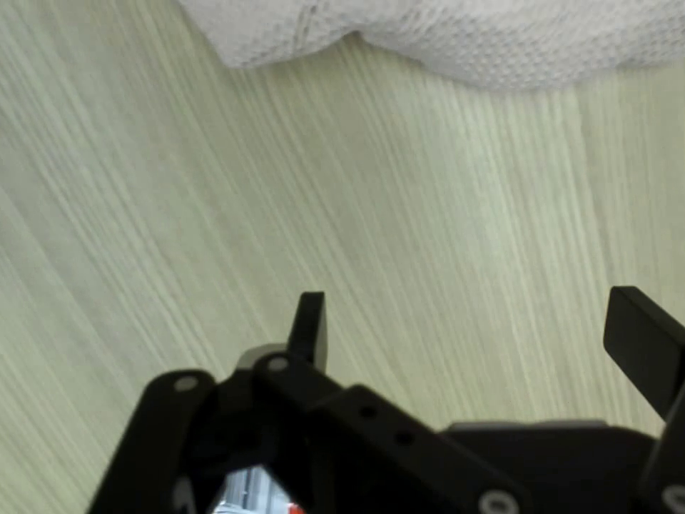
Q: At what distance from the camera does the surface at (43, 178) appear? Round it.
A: 10 in
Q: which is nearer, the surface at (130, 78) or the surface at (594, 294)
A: the surface at (130, 78)
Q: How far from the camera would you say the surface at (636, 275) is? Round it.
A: 11 in
